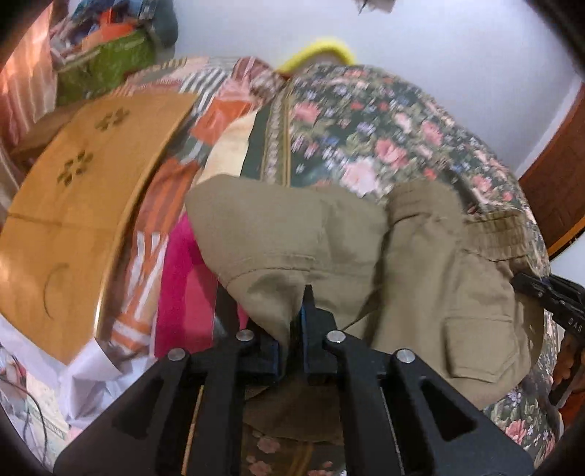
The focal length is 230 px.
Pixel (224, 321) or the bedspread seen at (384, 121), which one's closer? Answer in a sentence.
Pretty sure it's pixel (224, 321).
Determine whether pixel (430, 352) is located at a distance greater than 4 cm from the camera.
yes
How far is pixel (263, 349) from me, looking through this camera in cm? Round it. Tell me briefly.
Depth: 7 cm.
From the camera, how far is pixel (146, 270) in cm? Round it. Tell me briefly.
24 cm from the camera.
